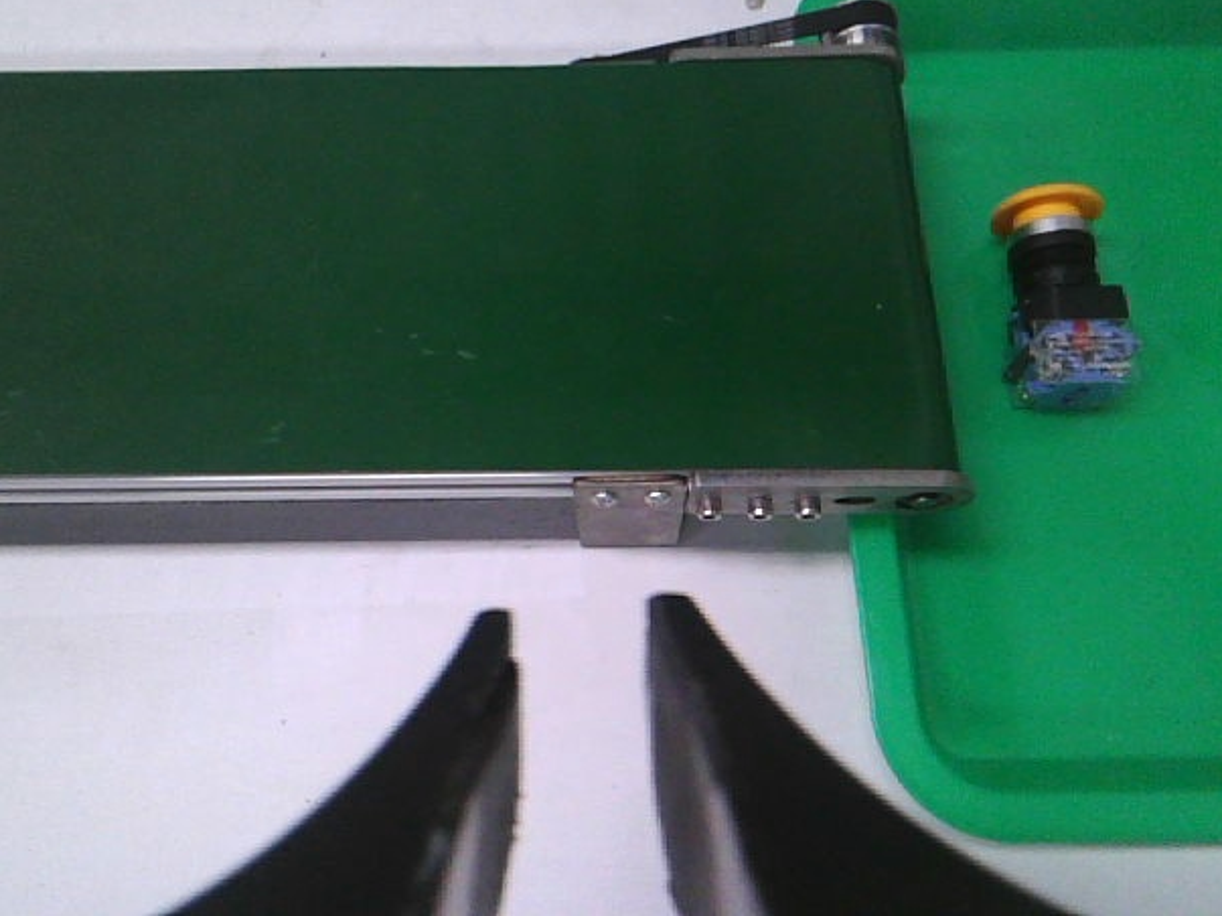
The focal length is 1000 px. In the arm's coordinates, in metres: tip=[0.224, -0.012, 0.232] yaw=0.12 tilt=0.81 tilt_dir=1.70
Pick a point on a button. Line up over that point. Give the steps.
Button: pixel (1064, 298)
Spot straight below the gripper: (608, 812)
Gap right in the picture ≈ 0.160 m
Gap up in the picture ≈ 0.156 m
Picture right, in the arm's axes = (cos(yaw), sin(yaw)) = (cos(0.12), sin(0.12)) = (0.993, 0.120)
Picture up, in the arm's axes = (-sin(yaw), cos(yaw)) = (-0.120, 0.993)
Move = gap right × picture right + gap up × picture up = 0.160 × (0.993, 0.120) + 0.156 × (-0.120, 0.993) = (0.140, 0.174) m
Target = tip + move = (0.224, -0.012) + (0.140, 0.174) = (0.364, 0.162) m
Length of the move = √(0.140² + 0.174²) = 0.223 m
Lined up before moving (within 0.02 m)? 0.223 ≥ 0.02, so no
